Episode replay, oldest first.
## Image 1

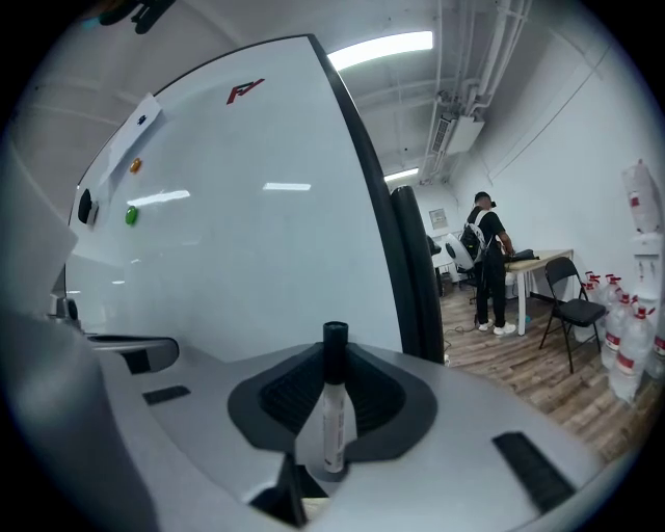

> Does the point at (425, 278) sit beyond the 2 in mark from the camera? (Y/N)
Y
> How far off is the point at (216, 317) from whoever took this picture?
Estimated at 5.1 in.
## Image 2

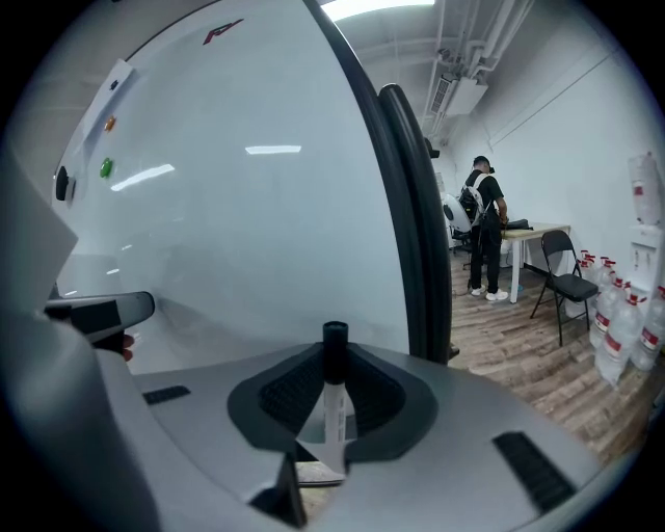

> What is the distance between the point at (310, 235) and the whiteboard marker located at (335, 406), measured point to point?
Around 5.4 in, point to point.
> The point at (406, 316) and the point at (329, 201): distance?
That's roughly 4.5 in.
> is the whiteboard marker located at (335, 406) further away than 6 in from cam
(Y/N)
N
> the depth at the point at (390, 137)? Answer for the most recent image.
Approximately 3.9 in.
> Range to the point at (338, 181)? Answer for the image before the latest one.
The camera is 5.7 in from the point at (338, 181).
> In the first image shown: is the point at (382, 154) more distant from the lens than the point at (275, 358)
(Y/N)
Y
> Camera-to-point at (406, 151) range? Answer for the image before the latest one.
It's about 117.8 in away.
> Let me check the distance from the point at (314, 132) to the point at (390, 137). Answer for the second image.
Just about 2.3 in.
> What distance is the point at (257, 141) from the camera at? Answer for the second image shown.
Approximately 3.8 in.
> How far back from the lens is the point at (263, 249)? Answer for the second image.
Roughly 4.3 in from the viewpoint.
